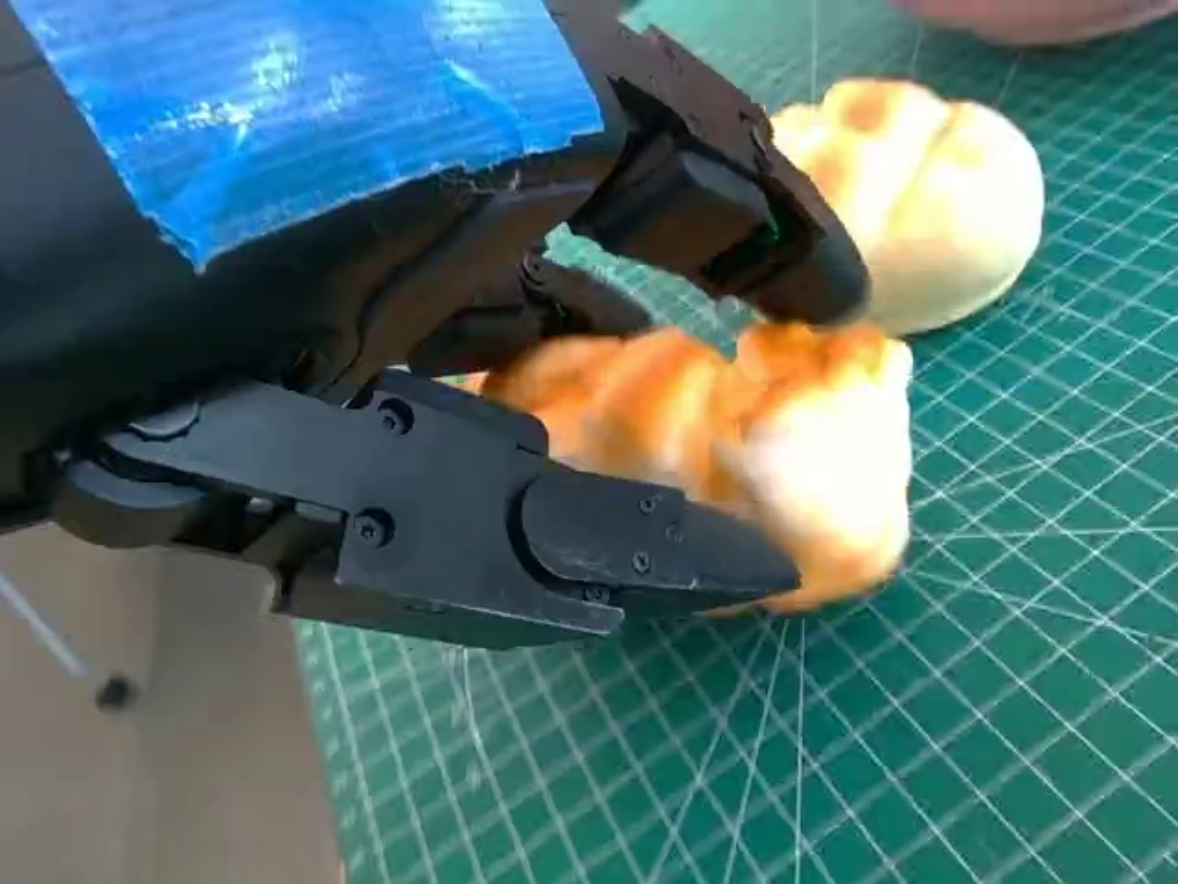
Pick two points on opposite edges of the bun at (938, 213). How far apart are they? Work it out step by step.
Physical size ≈ 6.7 cm
Endpoints: (869, 78), (985, 305)
Size in the image = √((985 - 869)² + (305 - 78)²) = 255 px
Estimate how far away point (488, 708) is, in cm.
17.3
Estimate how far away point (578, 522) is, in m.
0.09
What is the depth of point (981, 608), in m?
0.14
